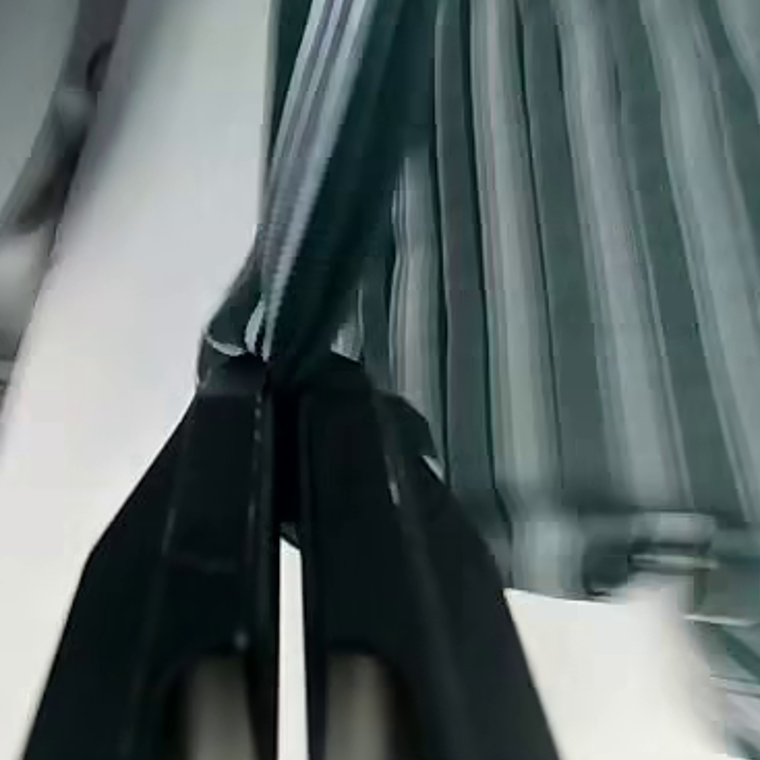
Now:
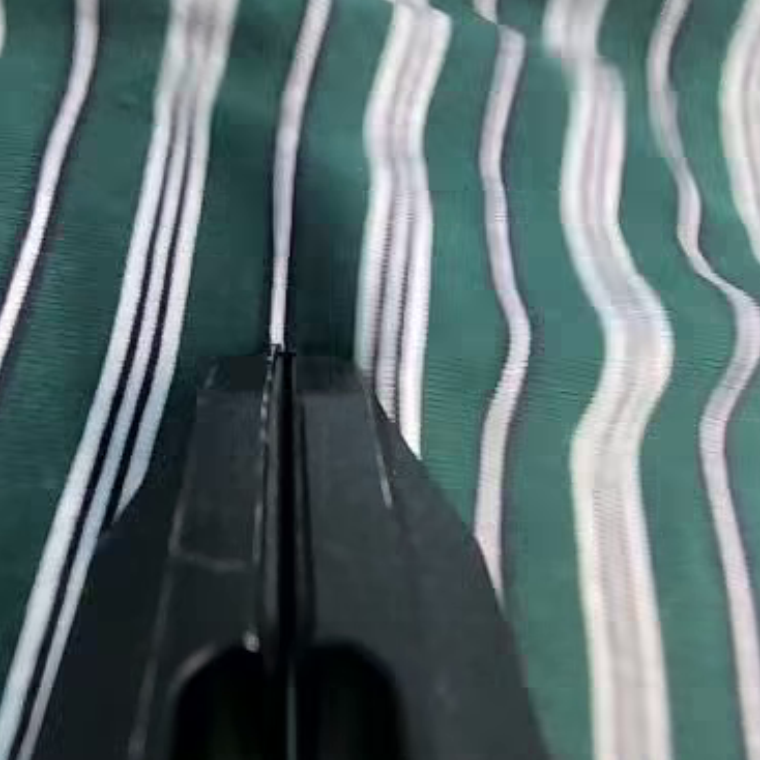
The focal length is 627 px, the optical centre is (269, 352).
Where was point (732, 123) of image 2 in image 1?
out of view
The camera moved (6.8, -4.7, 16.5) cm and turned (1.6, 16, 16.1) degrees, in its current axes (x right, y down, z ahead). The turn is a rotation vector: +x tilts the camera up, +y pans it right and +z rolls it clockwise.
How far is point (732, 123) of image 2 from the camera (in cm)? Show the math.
Same point in image 1: out of view, so can't triangulate
Estimated depth: about 12.9 cm
